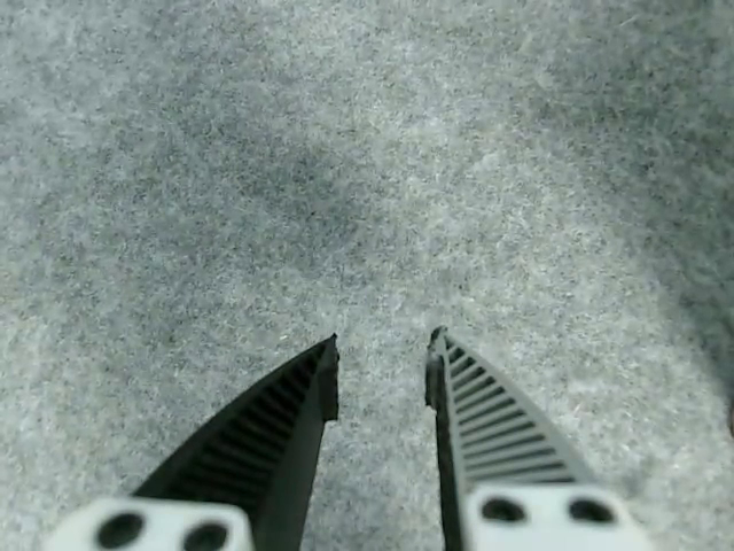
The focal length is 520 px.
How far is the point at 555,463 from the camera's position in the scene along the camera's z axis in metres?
0.084

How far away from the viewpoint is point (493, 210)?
0.562ft

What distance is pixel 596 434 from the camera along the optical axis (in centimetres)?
16.5

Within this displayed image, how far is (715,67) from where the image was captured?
6.51 inches

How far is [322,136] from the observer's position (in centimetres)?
17.9

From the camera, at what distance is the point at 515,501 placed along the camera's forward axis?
7.6 cm

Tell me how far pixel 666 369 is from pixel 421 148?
106mm

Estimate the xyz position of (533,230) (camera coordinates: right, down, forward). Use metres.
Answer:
(0.055, -0.015, 0.170)

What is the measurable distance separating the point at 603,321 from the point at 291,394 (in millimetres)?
108

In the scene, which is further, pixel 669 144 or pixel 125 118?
pixel 125 118

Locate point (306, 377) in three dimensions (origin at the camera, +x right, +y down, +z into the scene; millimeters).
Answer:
(-14, 23, 117)

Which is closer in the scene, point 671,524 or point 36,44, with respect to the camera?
point 671,524

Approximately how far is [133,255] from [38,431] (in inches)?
2.82

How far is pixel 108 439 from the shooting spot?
0.183m

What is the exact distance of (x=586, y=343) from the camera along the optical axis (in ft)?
0.547

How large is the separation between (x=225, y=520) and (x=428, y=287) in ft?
0.368

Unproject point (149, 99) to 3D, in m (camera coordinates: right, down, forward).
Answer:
(-0.078, -0.063, 0.185)

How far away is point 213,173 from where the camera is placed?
18.2cm

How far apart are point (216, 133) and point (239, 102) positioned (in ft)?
0.044
